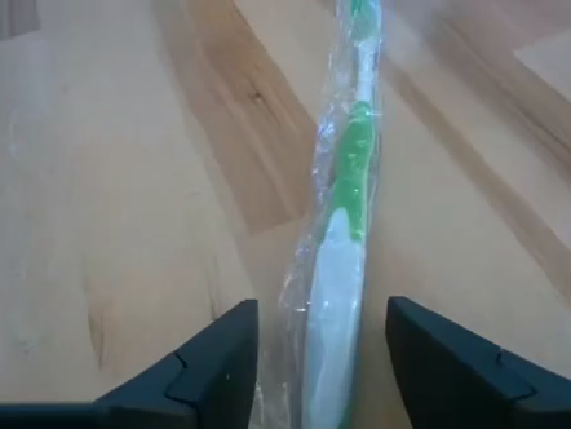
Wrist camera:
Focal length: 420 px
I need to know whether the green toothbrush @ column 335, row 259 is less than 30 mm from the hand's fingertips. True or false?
True
